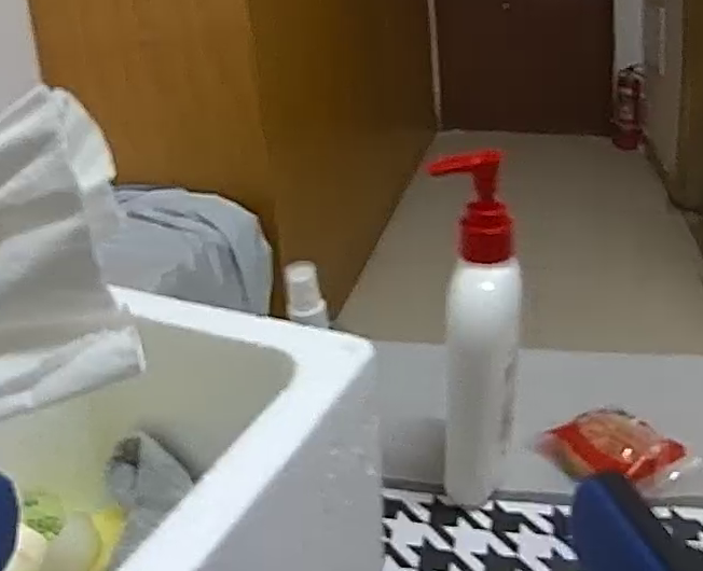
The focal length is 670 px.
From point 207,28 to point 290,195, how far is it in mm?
456

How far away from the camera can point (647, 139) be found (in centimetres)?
322.9

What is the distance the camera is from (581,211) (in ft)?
8.770

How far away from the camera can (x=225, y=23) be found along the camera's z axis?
130.4cm

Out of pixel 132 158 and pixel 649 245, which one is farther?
pixel 649 245

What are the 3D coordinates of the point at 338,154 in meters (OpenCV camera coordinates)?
(-0.038, -0.389, 1.944)

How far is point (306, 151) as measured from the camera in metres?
1.683

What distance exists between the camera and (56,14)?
138.3 cm

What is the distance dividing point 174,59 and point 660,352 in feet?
4.935

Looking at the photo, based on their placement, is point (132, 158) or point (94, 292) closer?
point (94, 292)

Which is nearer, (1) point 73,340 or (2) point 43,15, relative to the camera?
(1) point 73,340

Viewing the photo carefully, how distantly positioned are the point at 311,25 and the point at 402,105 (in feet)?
4.021

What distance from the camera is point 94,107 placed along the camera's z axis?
148.2cm

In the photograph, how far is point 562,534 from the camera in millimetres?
342

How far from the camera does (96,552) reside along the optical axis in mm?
282

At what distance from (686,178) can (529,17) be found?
1.421 m

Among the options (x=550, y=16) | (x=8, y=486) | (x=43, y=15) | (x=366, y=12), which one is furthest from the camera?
(x=550, y=16)

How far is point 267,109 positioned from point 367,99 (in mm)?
896

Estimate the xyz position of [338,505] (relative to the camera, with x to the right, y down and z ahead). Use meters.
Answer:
(-0.004, 0.078, 0.225)

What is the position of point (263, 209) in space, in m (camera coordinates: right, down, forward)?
(-0.201, -0.175, 1.502)

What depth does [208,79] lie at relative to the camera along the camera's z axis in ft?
4.520

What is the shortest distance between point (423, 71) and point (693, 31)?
1.508 meters

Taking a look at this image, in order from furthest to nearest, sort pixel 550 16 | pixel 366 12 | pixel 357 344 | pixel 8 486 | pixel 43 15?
pixel 550 16 → pixel 366 12 → pixel 43 15 → pixel 357 344 → pixel 8 486
